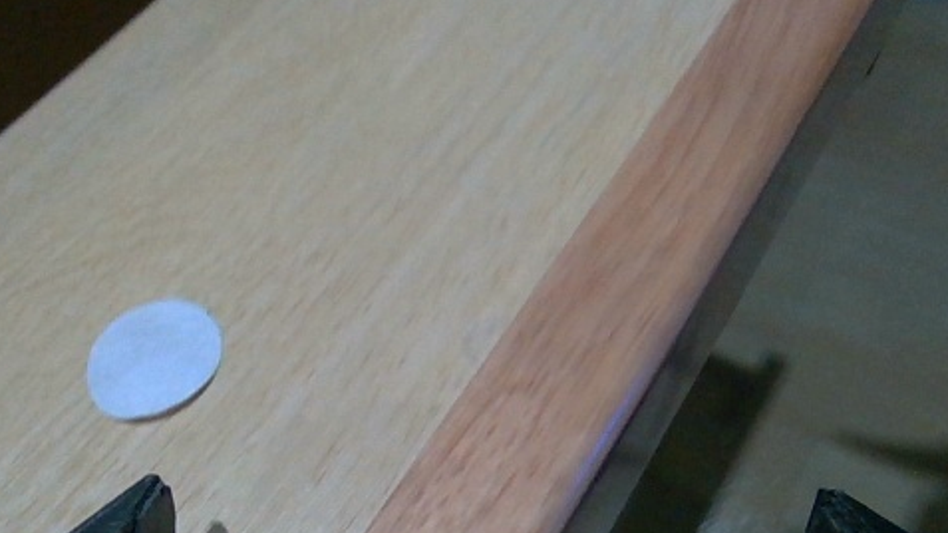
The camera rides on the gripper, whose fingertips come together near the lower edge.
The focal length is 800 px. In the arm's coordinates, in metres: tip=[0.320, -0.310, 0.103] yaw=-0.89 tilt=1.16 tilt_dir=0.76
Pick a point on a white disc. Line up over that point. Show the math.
White disc: pixel (158, 358)
Where the gripper would land: (490, 516)
Error right in the image ≈ -0.059 m
Error up in the image ≈ 0.039 m
Image right, in the arm's axes = (cos(yaw), sin(yaw)) = (cos(-0.89), sin(-0.89)) = (0.629, -0.777)
Image up, in the arm's axes = (-sin(yaw), cos(yaw)) = (0.777, 0.629)
Move = error right × image right + error up × image up = -0.059 × (0.629, -0.777) + 0.039 × (0.777, 0.629) = (-0.007, 0.070) m
Goal = tip + move = (0.320, -0.310) + (-0.007, 0.070) = (0.313, -0.240) m
Distance to move = √((-0.007)² + 0.070²) = 0.070 m
Already lined up (within 0.02 m)? 0.070 ≥ 0.02, so no
